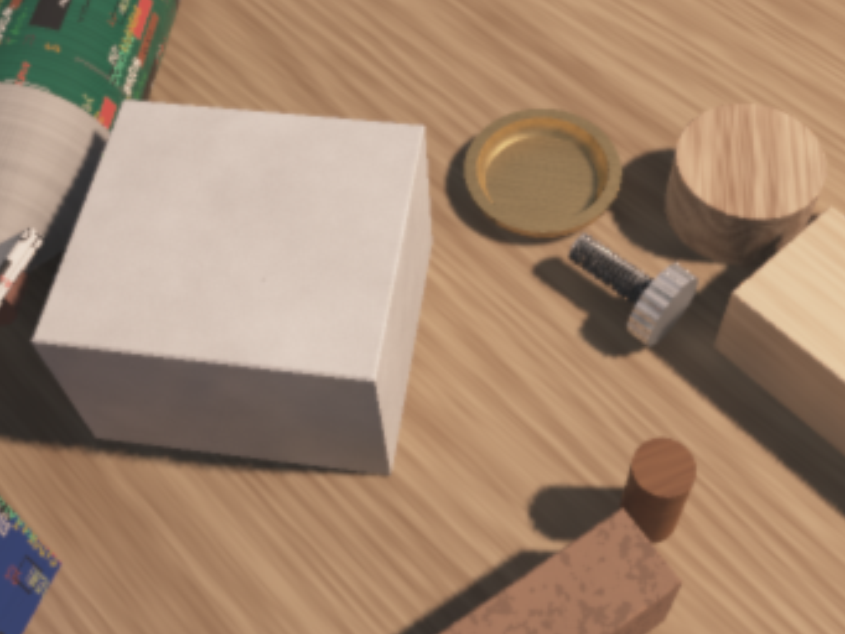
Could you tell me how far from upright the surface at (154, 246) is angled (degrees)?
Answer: 90
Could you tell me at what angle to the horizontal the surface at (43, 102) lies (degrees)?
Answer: 27
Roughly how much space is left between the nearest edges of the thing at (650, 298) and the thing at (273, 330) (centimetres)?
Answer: 5.0
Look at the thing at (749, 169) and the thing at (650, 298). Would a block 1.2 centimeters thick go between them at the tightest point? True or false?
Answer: True
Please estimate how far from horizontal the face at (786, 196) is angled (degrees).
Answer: 1
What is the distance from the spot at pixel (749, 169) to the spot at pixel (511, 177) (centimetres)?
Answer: 8.9
